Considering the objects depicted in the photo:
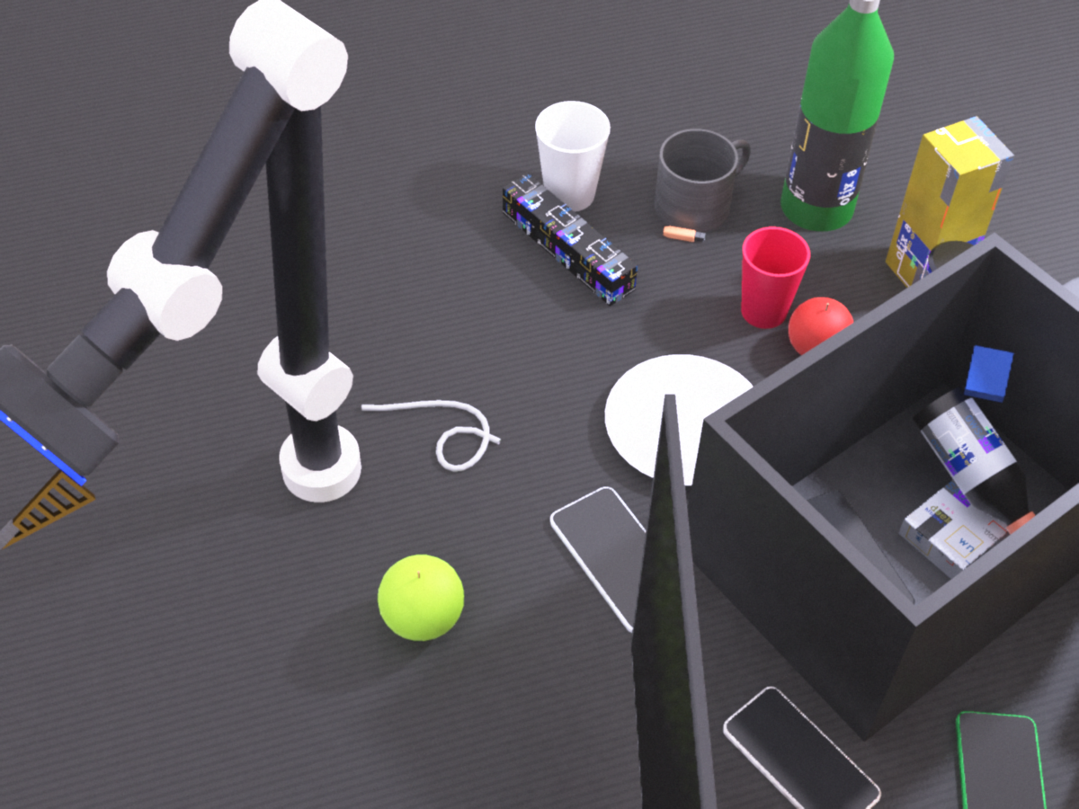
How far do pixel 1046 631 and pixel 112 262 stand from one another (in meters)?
0.933

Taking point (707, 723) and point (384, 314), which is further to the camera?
point (384, 314)

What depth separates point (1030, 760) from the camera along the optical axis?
1364 millimetres

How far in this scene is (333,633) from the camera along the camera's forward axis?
1441 mm

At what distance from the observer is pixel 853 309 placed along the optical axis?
1699 mm

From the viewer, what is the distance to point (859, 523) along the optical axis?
151.3cm

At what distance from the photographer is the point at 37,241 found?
174.2 centimetres

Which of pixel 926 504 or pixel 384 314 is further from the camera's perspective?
pixel 384 314

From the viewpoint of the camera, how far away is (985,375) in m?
1.461

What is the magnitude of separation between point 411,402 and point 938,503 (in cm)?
55.7

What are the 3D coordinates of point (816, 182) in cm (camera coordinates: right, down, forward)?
(31.7, -25.3, 171.3)

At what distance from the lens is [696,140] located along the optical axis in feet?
5.797

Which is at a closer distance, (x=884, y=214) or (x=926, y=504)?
(x=926, y=504)

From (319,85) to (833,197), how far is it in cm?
77.1

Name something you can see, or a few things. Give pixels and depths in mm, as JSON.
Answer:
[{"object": "mug", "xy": [698, 164], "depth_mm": 1797}, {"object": "box", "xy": [569, 239], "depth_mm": 1698}]

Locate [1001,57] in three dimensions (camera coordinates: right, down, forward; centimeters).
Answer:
(60.6, -45.6, 196.8)

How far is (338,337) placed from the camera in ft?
5.454

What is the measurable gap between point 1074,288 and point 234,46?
1.018m
